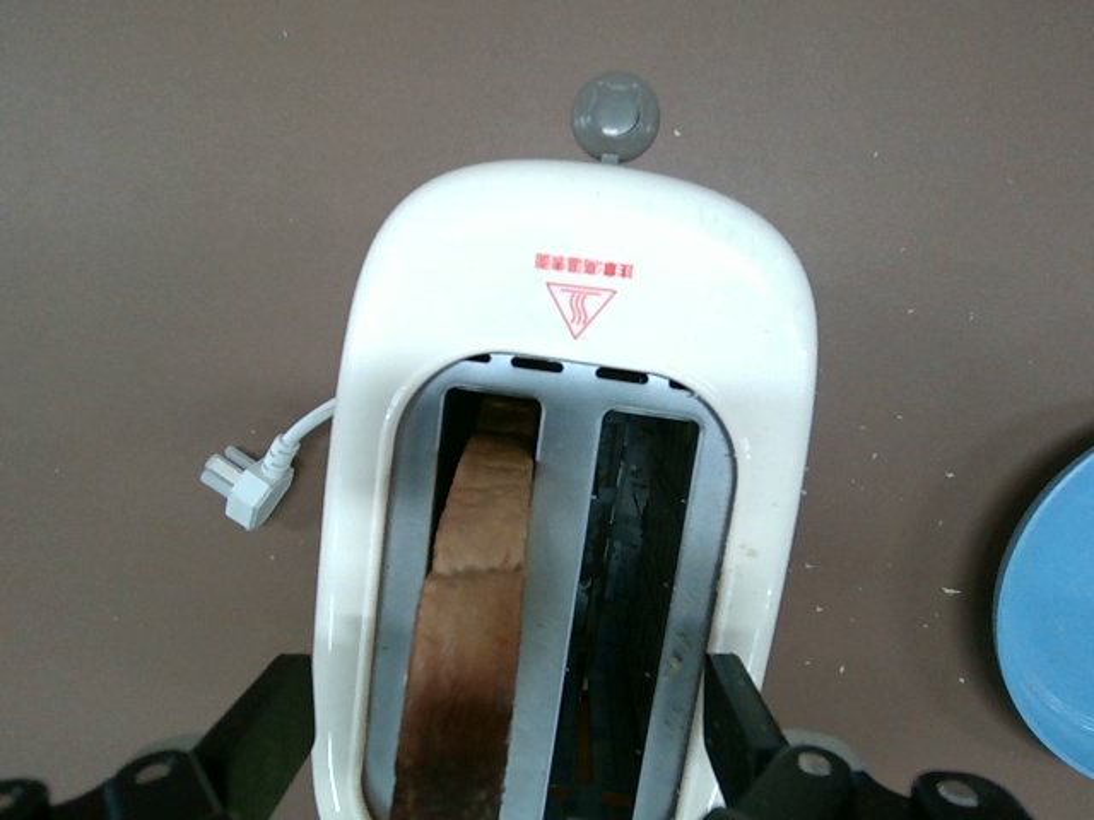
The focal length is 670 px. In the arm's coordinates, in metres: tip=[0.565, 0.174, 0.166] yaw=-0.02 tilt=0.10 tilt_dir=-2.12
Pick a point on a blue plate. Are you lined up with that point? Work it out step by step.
Blue plate: pixel (1046, 579)
Spot straight below the gripper: (517, 633)
Offset right in the picture ≈ 0.246 m
Offset up in the picture ≈ -0.051 m (measured in the arm's xy plane; from this camera angle, the point appears above the landing spot)
Picture right, in the arm's axes = (cos(yaw), sin(yaw)) = (cos(-0.02), sin(-0.02)) = (1.000, -0.020)
Picture up, in the arm's axes = (-sin(yaw), cos(yaw)) = (0.020, 1.000)
Move = offset right × picture right + offset up × picture up = 0.246 × (1.000, -0.020) + (-0.051) × (0.020, 1.000) = (0.245, -0.056) m
Goal = tip + move = (0.565, 0.174) + (0.245, -0.056) = (0.810, 0.118) m
Distance to move = √(0.245² + (-0.056)²) = 0.251 m
Lined up (within 0.02 m)? 0.251 ≥ 0.02, so no
